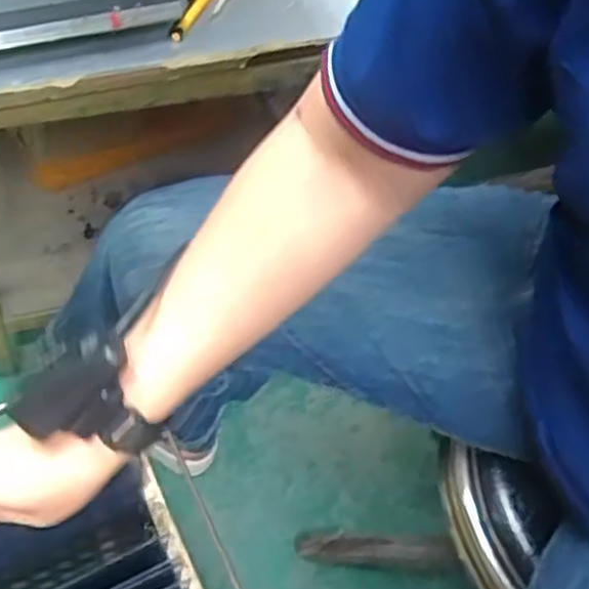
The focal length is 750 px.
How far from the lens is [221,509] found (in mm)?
901

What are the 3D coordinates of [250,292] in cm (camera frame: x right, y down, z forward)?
(-2.6, -0.2, 40.4)

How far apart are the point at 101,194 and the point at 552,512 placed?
0.607m

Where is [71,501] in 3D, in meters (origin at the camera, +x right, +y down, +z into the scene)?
(-0.132, 0.120, 0.432)

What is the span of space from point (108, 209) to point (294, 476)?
402mm

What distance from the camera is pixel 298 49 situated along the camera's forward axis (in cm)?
60.6

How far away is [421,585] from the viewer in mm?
914

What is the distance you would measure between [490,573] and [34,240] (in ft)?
2.006

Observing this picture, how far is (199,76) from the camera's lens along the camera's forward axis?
1.910 ft

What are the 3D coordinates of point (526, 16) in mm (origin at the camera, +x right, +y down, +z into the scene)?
(86, -106, 293)

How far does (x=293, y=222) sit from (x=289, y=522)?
1.991 ft

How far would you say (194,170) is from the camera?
961 mm

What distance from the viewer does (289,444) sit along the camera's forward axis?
37.70 inches

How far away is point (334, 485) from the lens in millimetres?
946

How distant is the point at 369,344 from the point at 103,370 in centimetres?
21.1

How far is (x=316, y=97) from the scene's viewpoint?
0.382 metres

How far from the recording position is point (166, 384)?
0.414 meters
